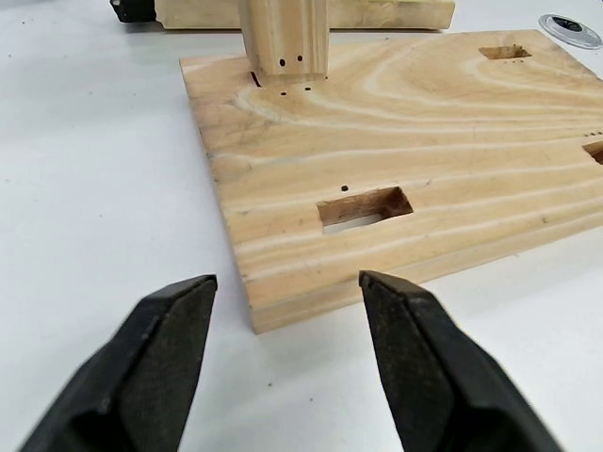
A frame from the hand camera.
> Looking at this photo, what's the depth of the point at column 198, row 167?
0.15 m or so.
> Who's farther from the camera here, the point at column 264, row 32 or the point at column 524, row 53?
The point at column 524, row 53, by depth.
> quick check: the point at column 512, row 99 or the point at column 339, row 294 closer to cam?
Going with the point at column 339, row 294.
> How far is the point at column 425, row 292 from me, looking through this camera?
That's 0.07 m.
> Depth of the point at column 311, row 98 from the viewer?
0.16 m.
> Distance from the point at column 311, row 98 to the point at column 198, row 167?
roughly 0.07 m
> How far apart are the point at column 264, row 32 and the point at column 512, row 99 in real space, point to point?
About 0.15 m apart.
